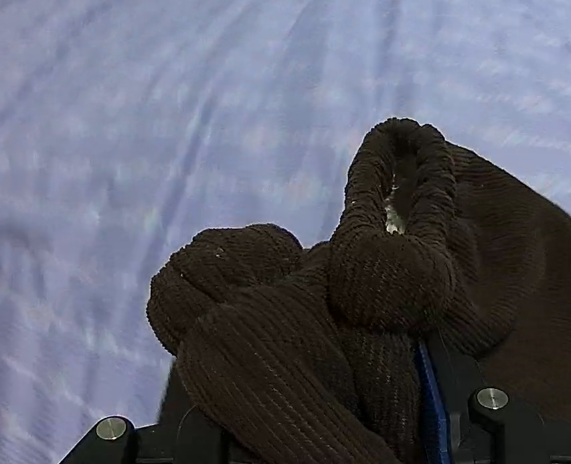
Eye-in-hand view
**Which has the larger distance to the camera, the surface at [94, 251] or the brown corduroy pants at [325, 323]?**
I think the surface at [94, 251].

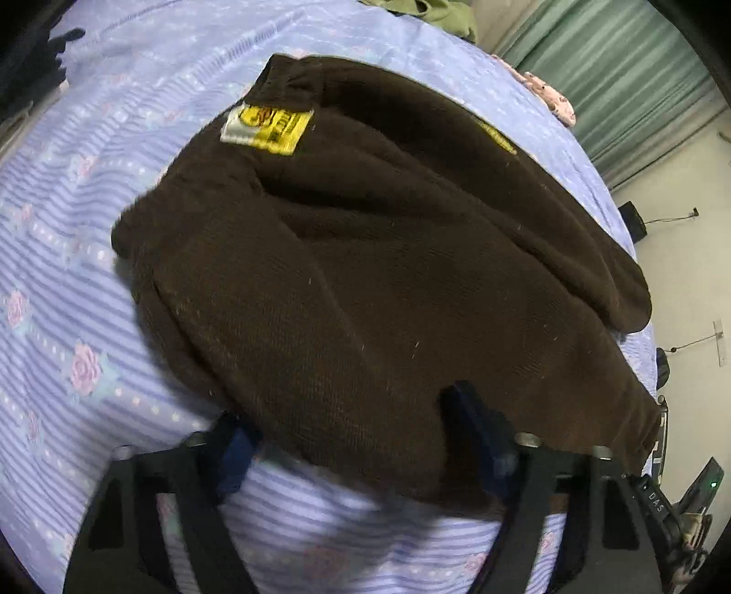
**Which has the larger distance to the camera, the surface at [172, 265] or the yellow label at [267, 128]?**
I think the yellow label at [267, 128].

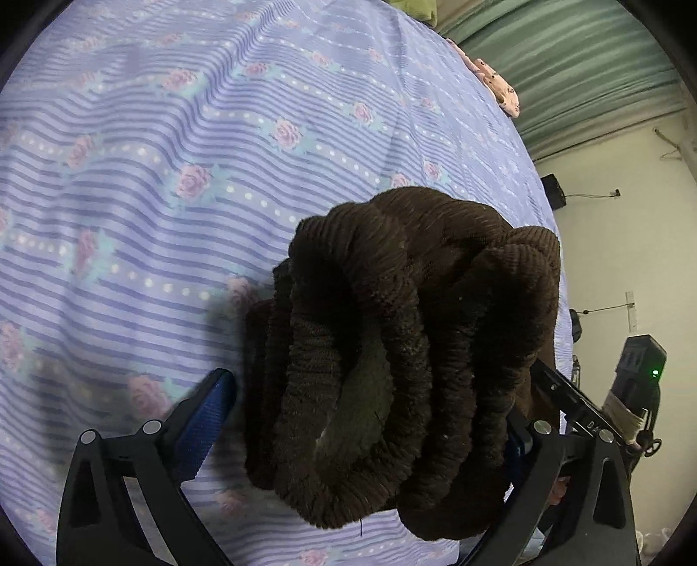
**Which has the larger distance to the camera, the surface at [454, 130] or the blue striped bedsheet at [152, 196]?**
I think the surface at [454, 130].

